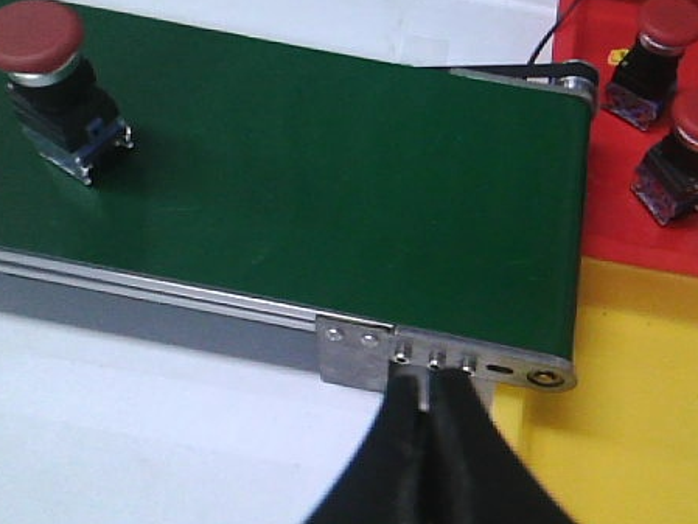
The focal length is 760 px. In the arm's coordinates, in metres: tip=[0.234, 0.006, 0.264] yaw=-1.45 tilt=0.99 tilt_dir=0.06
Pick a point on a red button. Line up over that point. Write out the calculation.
Red button: pixel (30, 36)
Spot straight below the gripper: below the picture
Offset right in the picture ≈ -0.149 m
Offset up in the picture ≈ 0.197 m
Picture right, in the arm's axes = (cos(yaw), sin(yaw)) = (cos(-1.45), sin(-1.45)) = (0.121, -0.993)
Picture up, in the arm's axes = (-sin(yaw), cos(yaw)) = (0.993, 0.121)
Move = offset right × picture right + offset up × picture up = -0.149 × (0.121, -0.993) + 0.197 × (0.993, 0.121) = (0.178, 0.172) m
Goal = tip + move = (0.234, 0.006) + (0.178, 0.172) = (0.412, 0.178) m
Distance to move = √(0.178² + 0.172²) = 0.248 m
Lined up before the move (within 0.02 m)? 0.248 ≥ 0.02, so no
